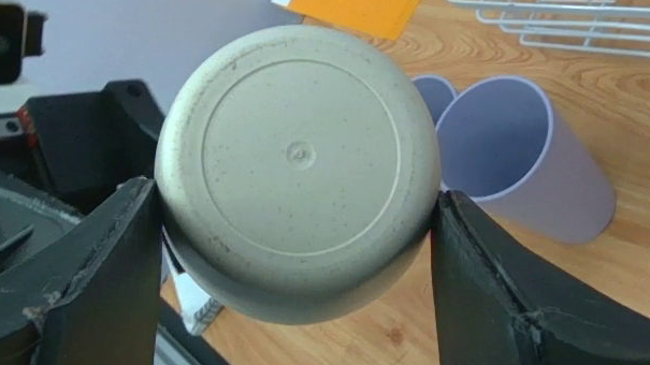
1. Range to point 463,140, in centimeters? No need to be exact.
It's 49 cm away.
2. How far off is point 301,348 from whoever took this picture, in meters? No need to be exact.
About 0.66 m.
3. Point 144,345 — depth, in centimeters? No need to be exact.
12 cm.
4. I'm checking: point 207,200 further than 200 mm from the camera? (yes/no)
no
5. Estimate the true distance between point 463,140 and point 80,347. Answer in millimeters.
About 424 mm.
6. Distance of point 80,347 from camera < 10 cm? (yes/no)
yes
